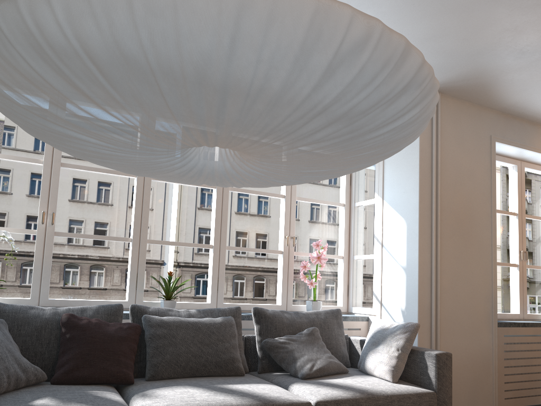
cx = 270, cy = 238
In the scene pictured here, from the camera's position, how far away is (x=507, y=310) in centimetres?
4499

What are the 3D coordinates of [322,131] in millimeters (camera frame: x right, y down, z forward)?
(146, -299, 1307)

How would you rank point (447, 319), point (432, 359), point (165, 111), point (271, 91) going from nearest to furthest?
point (271, 91) → point (165, 111) → point (432, 359) → point (447, 319)

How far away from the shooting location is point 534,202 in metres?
47.2

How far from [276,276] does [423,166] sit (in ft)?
163

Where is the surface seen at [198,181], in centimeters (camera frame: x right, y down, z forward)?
(-29, -23, 190)

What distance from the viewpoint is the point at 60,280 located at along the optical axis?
178ft

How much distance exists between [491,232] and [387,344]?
1726 mm

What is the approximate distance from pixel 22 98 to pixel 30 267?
5926 centimetres

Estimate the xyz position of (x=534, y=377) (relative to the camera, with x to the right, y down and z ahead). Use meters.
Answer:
(2.48, 1.31, 4.39)

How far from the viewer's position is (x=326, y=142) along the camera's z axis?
1.37 meters

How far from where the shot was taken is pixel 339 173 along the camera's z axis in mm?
1770

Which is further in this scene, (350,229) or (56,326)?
(350,229)

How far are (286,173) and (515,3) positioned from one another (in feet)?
7.05

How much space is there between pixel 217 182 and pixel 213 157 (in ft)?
0.63

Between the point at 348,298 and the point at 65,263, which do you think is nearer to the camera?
the point at 348,298

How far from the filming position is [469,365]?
13.2ft

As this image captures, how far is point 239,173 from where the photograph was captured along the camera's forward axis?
5.80 feet

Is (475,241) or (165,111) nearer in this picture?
(165,111)

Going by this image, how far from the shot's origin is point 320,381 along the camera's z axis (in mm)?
3044

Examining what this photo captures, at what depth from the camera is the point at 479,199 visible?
13.9 feet

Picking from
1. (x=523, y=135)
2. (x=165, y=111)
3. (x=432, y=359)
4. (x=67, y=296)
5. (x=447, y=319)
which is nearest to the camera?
(x=165, y=111)

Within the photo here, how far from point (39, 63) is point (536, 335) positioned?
197 inches
